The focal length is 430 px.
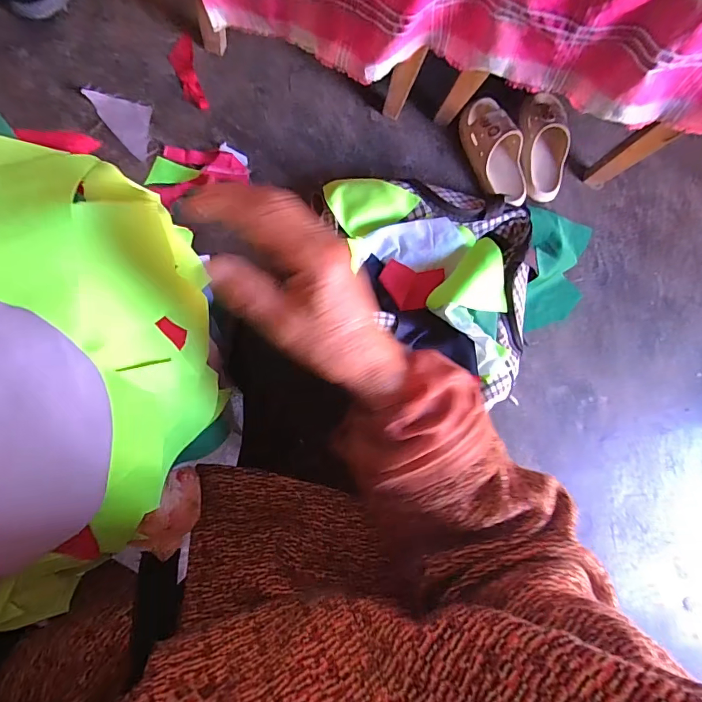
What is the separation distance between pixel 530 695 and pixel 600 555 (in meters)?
0.86

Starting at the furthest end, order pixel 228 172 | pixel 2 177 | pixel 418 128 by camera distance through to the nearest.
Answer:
pixel 418 128
pixel 228 172
pixel 2 177

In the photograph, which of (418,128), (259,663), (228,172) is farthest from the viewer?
(418,128)

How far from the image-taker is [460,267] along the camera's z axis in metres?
0.76

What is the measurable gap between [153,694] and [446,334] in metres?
0.66

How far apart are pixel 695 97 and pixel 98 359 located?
696 mm

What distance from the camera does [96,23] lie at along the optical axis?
768 mm

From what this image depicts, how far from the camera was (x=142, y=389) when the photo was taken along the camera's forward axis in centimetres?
27.5

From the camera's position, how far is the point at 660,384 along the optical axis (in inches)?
34.87

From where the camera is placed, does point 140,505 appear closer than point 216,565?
Yes

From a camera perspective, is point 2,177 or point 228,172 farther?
point 228,172

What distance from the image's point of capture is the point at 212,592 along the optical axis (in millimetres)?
343

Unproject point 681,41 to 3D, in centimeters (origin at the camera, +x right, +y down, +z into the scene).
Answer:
(34.0, -31.8, 44.3)

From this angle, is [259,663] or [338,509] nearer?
[259,663]

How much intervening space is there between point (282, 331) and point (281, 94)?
29.90 inches

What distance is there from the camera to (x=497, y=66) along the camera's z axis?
567mm

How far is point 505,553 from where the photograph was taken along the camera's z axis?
0.927 ft

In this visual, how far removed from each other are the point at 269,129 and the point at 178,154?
0.17 m

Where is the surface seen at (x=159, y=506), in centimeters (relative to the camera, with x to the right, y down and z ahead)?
(-13.4, 10.9, 30.2)

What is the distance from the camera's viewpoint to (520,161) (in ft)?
2.81

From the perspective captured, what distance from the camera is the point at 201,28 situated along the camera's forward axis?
766 millimetres

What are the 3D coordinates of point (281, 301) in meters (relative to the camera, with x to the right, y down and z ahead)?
(-0.039, -0.028, 0.240)

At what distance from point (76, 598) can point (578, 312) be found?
3.002ft
